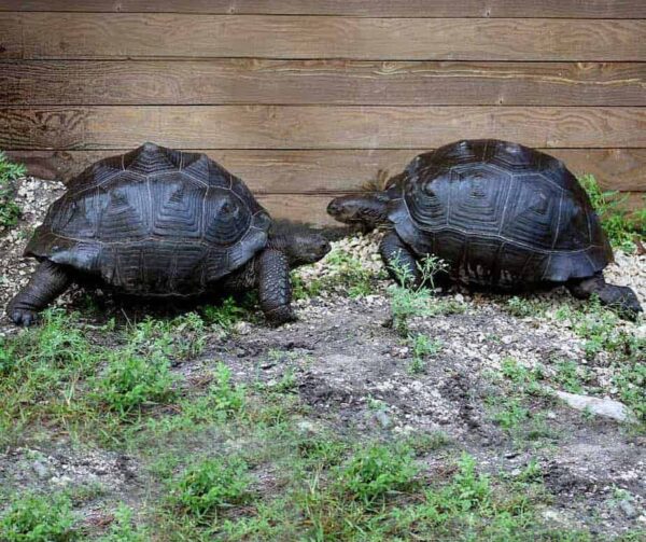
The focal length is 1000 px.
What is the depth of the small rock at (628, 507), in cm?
412.1
